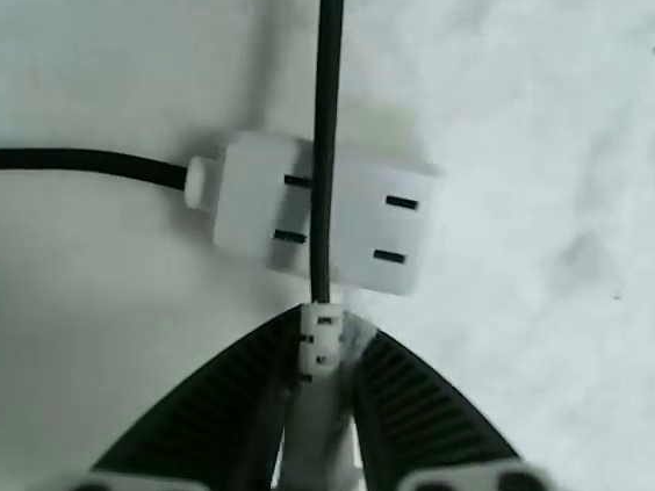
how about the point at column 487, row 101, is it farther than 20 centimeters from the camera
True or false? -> false
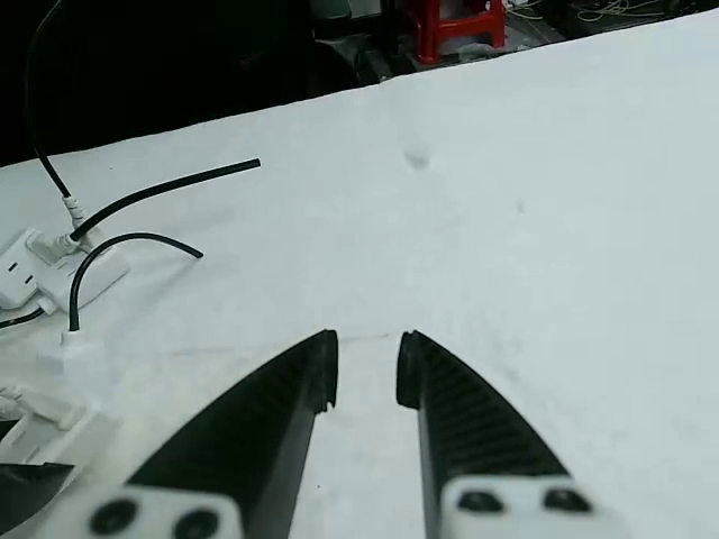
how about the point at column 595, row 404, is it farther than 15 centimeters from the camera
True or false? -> true
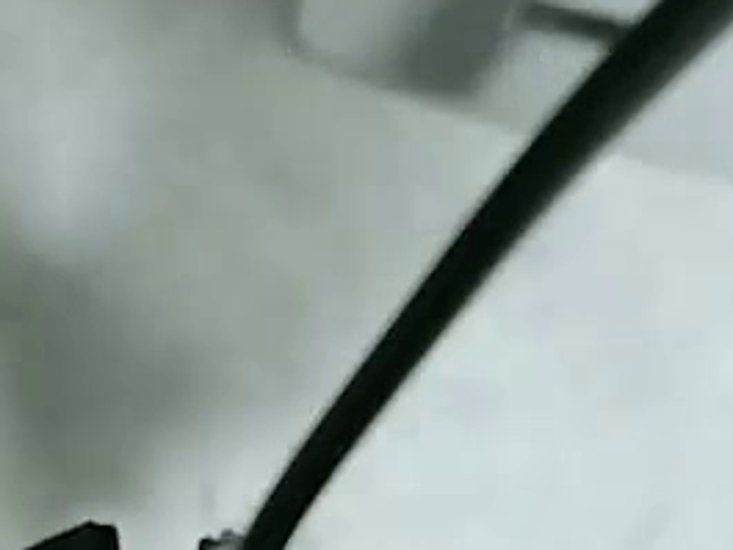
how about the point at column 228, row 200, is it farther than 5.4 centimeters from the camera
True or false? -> true
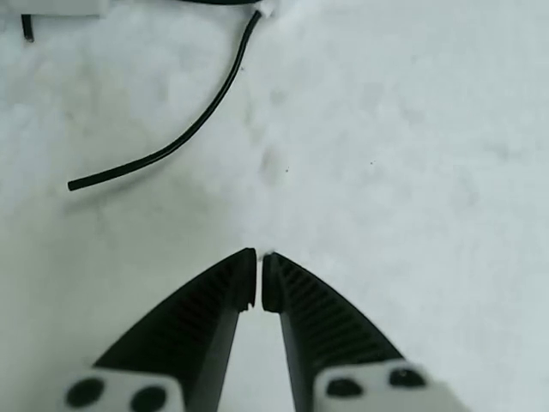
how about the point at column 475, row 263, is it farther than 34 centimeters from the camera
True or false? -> false
